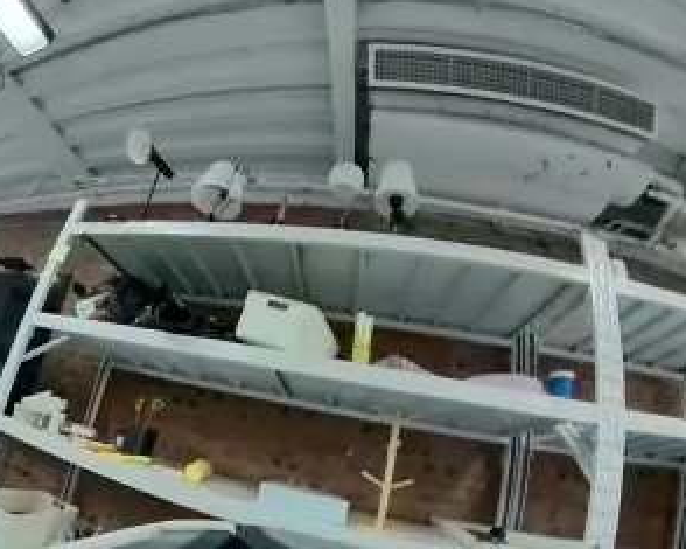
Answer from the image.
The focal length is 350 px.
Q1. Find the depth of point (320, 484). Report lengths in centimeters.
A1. Point (320, 484) sits about 130.9 centimeters away.

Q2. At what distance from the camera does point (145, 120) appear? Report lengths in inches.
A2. It's about 76.2 inches away.

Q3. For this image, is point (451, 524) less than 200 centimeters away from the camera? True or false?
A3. true

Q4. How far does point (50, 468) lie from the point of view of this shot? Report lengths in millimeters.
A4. Approximately 1213 millimeters.

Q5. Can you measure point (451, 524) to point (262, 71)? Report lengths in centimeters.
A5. The distance is about 206.1 centimeters.

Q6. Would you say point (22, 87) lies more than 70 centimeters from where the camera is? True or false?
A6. true

